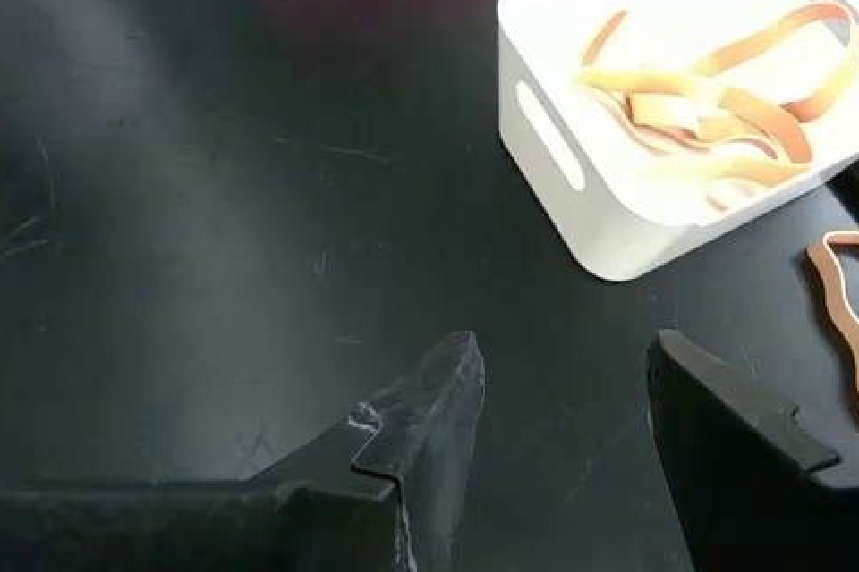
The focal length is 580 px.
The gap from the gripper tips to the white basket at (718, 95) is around 26 centimeters.
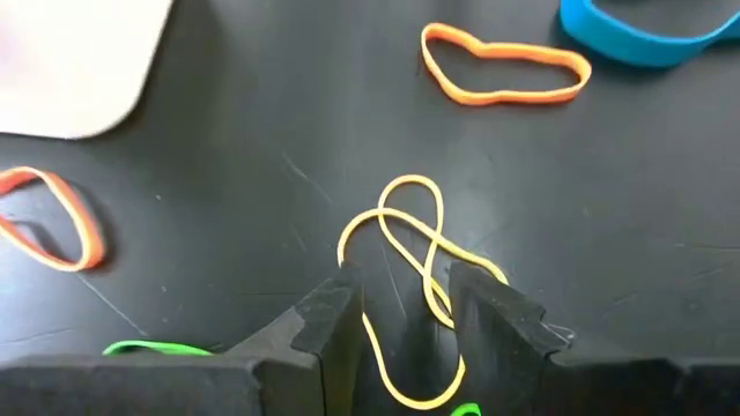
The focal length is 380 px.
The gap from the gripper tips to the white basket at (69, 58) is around 18 centimeters.
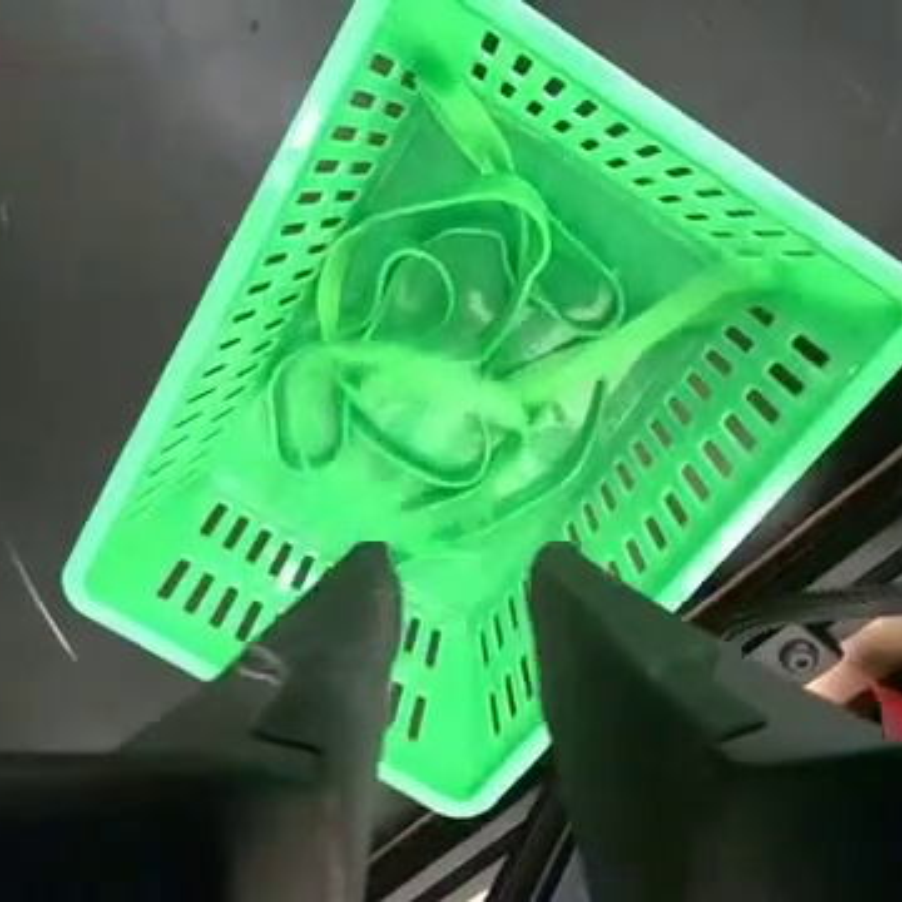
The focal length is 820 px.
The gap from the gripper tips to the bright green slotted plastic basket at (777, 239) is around 9 centimeters.
